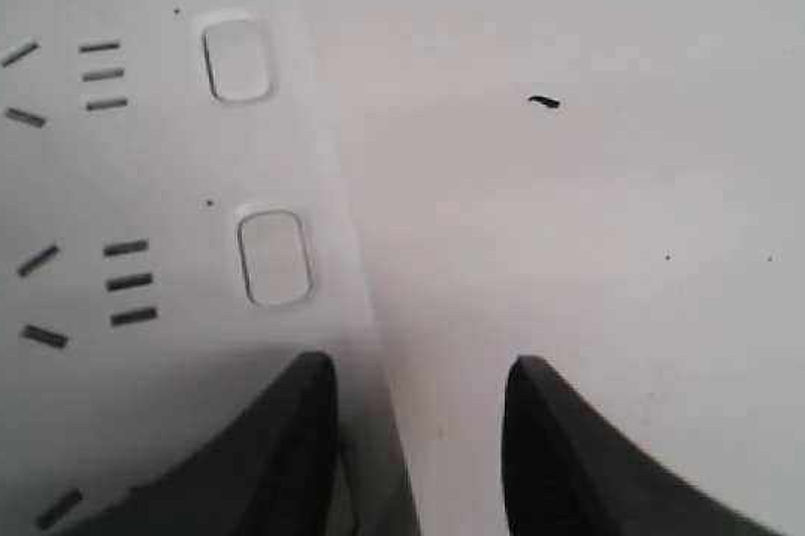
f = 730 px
Q: How far forward is the switches located at (274, 259), measured from the fingertips along where the gripper points?
A: approximately 1.0 inches
Q: Is the switches located at (274, 259) on the gripper's right or left side?
A: left
